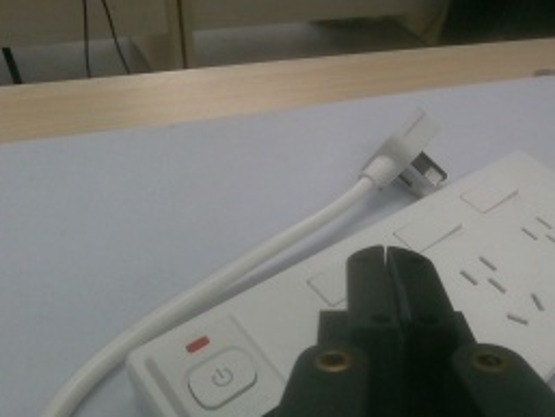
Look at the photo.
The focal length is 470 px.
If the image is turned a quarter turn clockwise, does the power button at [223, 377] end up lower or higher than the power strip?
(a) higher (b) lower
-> a
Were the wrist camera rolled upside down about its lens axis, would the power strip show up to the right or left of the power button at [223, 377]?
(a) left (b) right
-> a
